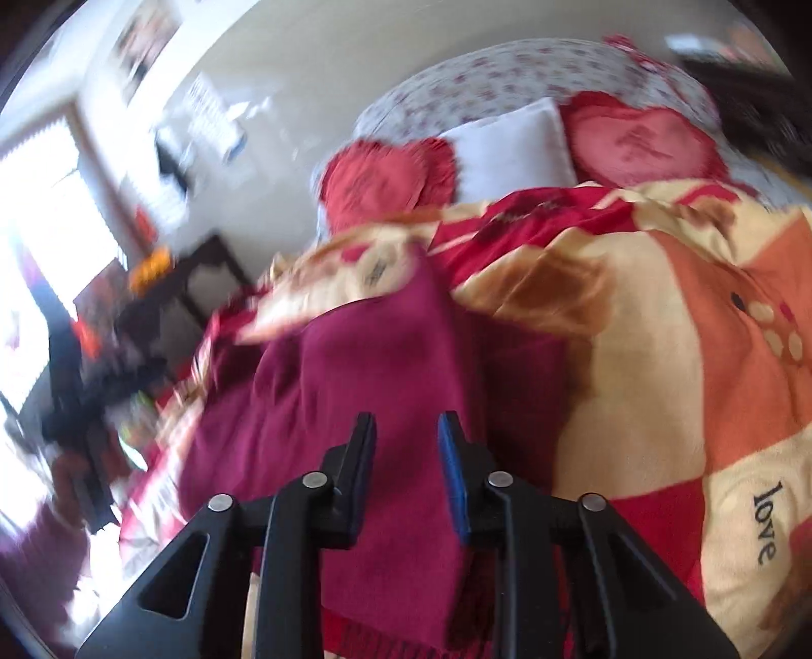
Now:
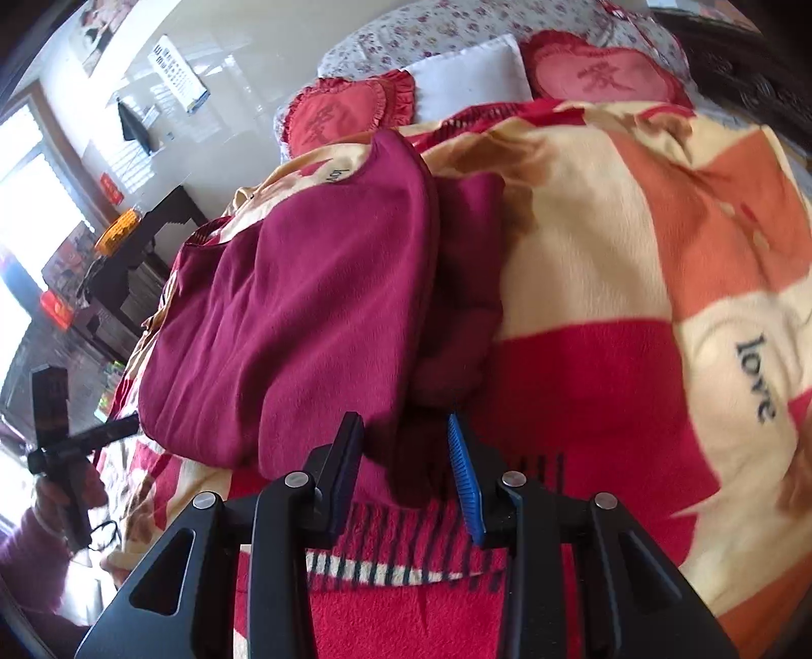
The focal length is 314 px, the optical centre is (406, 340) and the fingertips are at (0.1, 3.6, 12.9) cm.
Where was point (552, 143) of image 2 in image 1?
[611, 267]
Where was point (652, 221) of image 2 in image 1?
[702, 367]
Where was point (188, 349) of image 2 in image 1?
[228, 444]
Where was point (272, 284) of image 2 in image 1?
[321, 412]
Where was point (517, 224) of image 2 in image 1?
[577, 387]
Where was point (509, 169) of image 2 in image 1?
[569, 307]
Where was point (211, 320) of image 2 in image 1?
[253, 423]
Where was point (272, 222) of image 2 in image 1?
[317, 339]
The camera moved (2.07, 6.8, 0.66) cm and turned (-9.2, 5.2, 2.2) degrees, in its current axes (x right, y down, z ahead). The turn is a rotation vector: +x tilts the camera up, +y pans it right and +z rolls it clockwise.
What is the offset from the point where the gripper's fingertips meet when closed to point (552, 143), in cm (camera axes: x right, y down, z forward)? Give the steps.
Same point in image 1: (611, 267)
Lens distortion: too large to triangulate
Depth ≈ 20.7 cm
Right of the camera ≈ 12.5 cm
Down from the camera ≈ -16.9 cm
From the fingertips = (right, down, depth) - fingertips = (12.5, -16.9, 20.7) - (0.1, 3.6, 12.9) = (12.4, -20.5, 7.8) cm
Between the fingers? no
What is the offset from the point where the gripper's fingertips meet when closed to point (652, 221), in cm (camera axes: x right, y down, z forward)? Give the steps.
Same point in image 1: (702, 367)
Lens distortion: too large to triangulate
Depth ≈ 15.1 cm
Right of the camera ≈ 16.6 cm
Down from the camera ≈ -8.0 cm
From the fingertips = (right, down, depth) - fingertips = (16.6, -8.0, 15.1) - (0.1, 3.6, 12.9) = (16.5, -11.6, 2.2) cm
Between the fingers? no
